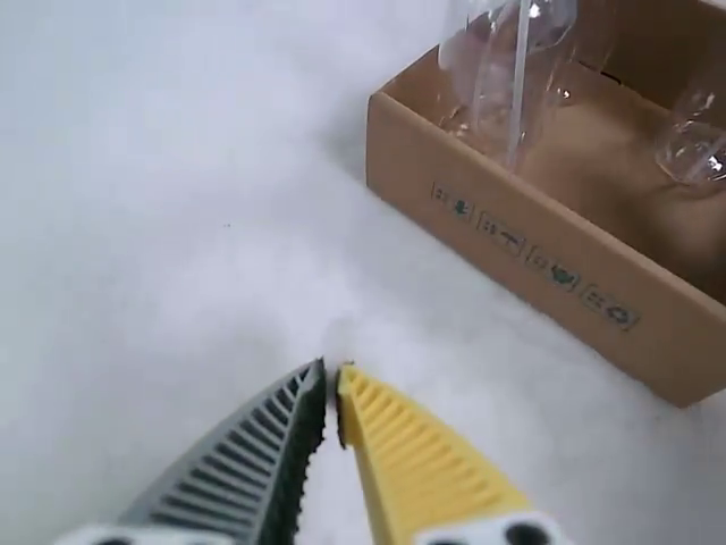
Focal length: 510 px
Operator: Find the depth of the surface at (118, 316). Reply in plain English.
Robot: The photo places the surface at (118, 316) at a depth of 18.7 cm.
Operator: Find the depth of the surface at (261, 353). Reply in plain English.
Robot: The photo places the surface at (261, 353) at a depth of 18.2 cm.
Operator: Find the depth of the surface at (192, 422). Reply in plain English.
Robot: The photo places the surface at (192, 422) at a depth of 16.9 cm.
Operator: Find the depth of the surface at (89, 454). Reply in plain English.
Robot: The photo places the surface at (89, 454) at a depth of 16.2 cm.
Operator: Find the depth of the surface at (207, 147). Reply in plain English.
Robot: The photo places the surface at (207, 147) at a depth of 23.2 cm.
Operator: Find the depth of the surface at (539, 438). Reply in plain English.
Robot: The photo places the surface at (539, 438) at a depth of 17.2 cm.
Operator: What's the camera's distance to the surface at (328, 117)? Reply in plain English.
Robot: The z-distance from the camera to the surface at (328, 117) is 24.6 cm.
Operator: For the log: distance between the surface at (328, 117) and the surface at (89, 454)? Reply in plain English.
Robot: Taking depth into account, the surface at (328, 117) and the surface at (89, 454) are 17.1 cm apart.
